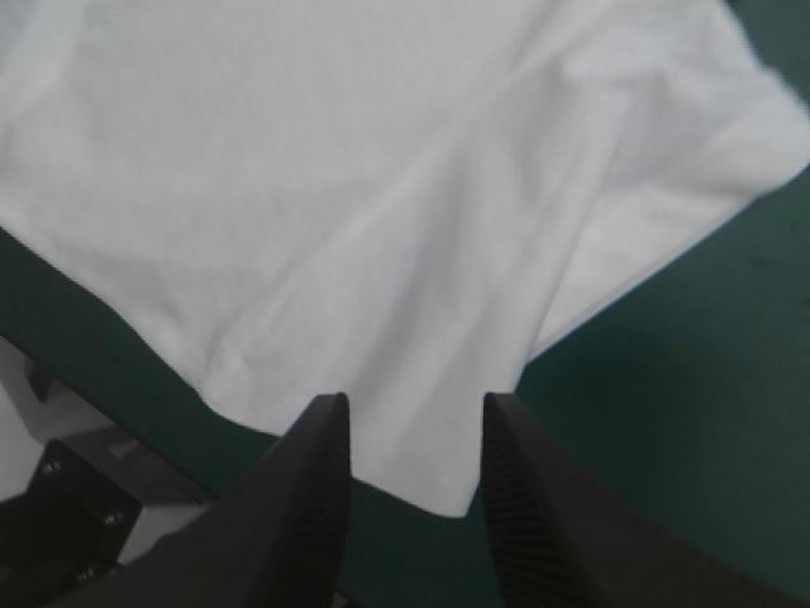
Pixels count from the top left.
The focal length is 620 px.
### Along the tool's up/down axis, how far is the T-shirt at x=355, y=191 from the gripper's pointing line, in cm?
1.8 cm up

